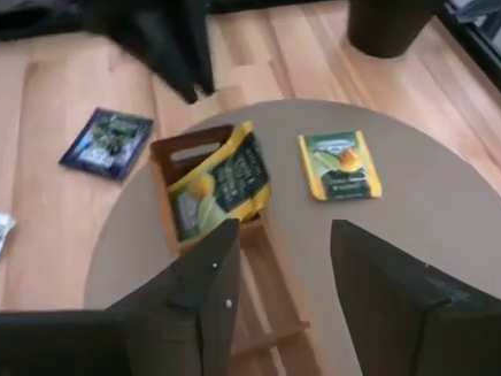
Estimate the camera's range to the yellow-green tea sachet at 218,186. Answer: Roughly 28.7 cm from the viewpoint.
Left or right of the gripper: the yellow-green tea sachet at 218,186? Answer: Hmm, left.
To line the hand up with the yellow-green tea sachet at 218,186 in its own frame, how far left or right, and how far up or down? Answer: Shift 3.9 cm to the left and 5.7 cm down.
